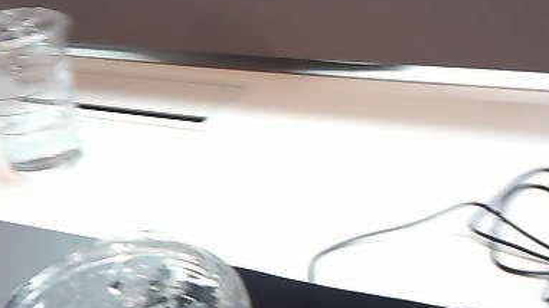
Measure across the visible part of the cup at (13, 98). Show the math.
True size: about 13.4 cm
Edge pixels: (6, 10), (20, 171)
Apparent size = sqrt((20 - 6)^2 + (171 - 10)^2) = 162 px
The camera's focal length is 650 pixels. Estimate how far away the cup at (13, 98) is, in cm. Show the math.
Distance from the camera = focal length * true size / apparent size = 650 * 13.4 / 162 = 53.8 cm
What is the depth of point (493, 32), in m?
0.605
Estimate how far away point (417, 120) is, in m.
0.603
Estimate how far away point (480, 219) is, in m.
0.462
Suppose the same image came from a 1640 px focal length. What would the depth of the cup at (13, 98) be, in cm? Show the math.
Distance from the camera = focal length * true size / apparent size = 1640 * 13.4 / 162 = 135.7 cm
